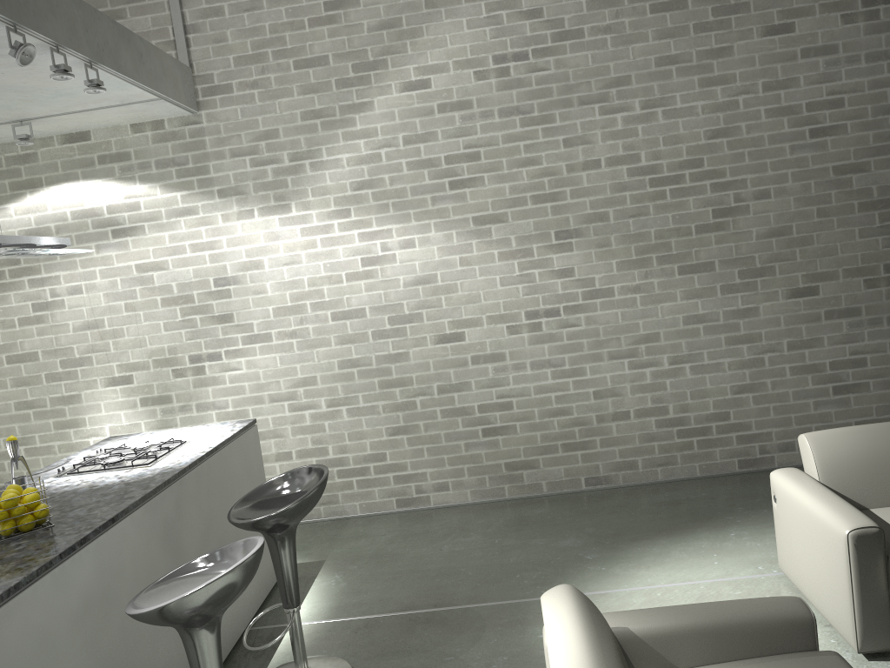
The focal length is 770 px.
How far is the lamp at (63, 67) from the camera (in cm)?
368.3
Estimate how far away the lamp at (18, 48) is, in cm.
335.5
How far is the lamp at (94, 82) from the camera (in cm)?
398.9
